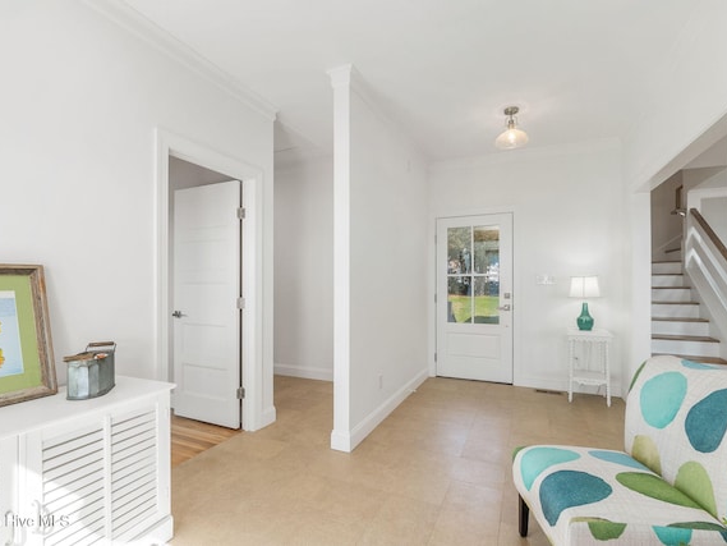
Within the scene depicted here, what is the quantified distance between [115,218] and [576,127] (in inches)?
158

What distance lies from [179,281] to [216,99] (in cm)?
159

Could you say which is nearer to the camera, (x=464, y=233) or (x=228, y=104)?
(x=228, y=104)

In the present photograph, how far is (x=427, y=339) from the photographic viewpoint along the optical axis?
15.3ft

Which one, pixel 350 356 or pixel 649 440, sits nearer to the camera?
pixel 649 440

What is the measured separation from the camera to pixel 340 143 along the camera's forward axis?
8.83 ft

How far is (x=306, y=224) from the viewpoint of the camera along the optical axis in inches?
187

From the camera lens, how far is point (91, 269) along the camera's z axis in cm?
188

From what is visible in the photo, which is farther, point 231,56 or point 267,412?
point 267,412

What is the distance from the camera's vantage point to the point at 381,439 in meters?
2.85

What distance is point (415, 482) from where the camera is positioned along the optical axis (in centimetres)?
223

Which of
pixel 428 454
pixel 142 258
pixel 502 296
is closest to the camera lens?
pixel 142 258

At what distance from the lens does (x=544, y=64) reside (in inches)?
101

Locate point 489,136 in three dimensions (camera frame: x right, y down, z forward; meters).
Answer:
(1.33, -1.44, 3.82)

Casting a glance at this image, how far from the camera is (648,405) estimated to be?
163cm

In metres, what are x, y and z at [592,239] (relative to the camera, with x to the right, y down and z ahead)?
(2.51, -0.36, 3.99)

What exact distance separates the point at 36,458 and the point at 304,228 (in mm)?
3718

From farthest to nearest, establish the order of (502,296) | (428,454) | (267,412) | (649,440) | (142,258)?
(502,296), (267,412), (428,454), (142,258), (649,440)

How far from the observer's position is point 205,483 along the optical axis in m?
2.20

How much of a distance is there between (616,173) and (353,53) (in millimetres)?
3177

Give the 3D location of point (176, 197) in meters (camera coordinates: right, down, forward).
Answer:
(-1.70, -0.69, 3.29)

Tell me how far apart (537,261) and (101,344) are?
13.5 ft

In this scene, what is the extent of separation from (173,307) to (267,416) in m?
1.40
